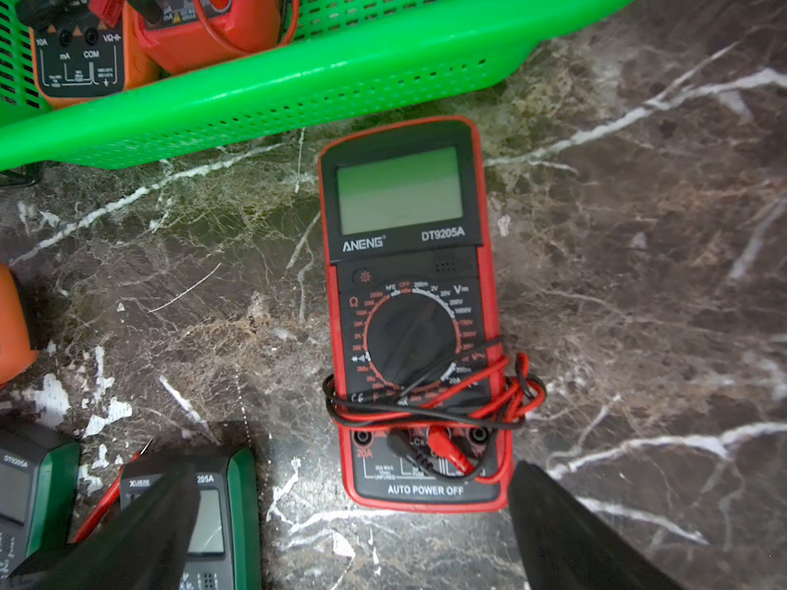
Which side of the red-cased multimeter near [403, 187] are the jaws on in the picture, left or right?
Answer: left
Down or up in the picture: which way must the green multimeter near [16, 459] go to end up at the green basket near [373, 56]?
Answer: up
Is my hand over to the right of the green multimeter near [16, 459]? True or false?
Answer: True
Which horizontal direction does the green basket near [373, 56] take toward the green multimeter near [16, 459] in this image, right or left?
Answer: left
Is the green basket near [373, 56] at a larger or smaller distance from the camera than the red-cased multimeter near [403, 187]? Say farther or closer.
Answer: closer
